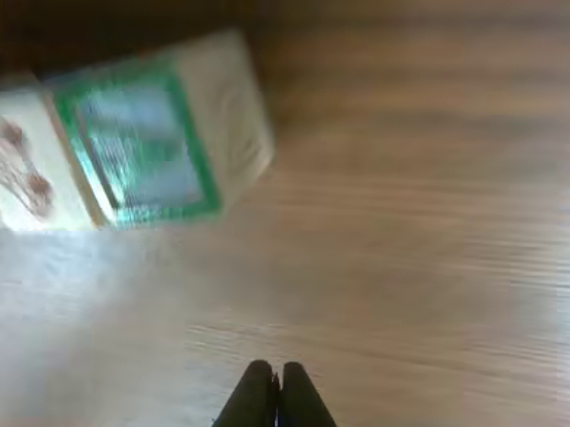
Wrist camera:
1. What's the camera's distance to the spot at 21,400 in centimeters? Leave out the unit.
21.6
2. Check: the spot at 511,312 nearer than 20 cm to camera?
yep
3. Is the spot at 461,358 set back farther from the camera than the spot at 22,147?
yep
4. What is the direct line distance between the spot at 26,212 and the spot at 22,147 in centimeters? Leave out the unit.
1.7
5. How far does the spot at 431,5 lie from the point of view of this shot in centimeters? Leave out the unit.
9.0
